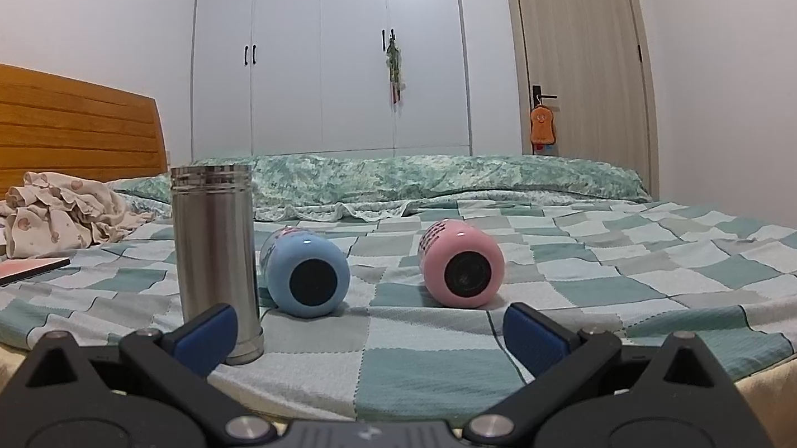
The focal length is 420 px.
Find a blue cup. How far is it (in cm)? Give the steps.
Location: (306, 272)
Edge pixels: (285, 312), (319, 236)
Apparent span = sqrt((319 - 285)^2 + (312 - 236)^2) = 83 px
Actual span ≈ 8.2 cm
Distance = focal length * actual span / apparent span = 420 * 8.2 / 83 = 41.5 cm
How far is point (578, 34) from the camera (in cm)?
222.1
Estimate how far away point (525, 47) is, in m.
2.269
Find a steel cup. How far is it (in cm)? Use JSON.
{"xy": [215, 256], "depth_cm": 28.5}
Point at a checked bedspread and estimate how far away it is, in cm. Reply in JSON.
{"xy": [430, 367], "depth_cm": 26.5}
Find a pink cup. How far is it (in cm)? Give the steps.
Location: (462, 271)
Edge pixels: (420, 263), (504, 263)
Apparent span = 504 - 420 = 84 px
Actual span ≈ 8.5 cm
Distance = focal length * actual span / apparent span = 420 * 8.5 / 84 = 42.5 cm
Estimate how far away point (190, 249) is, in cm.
28.3
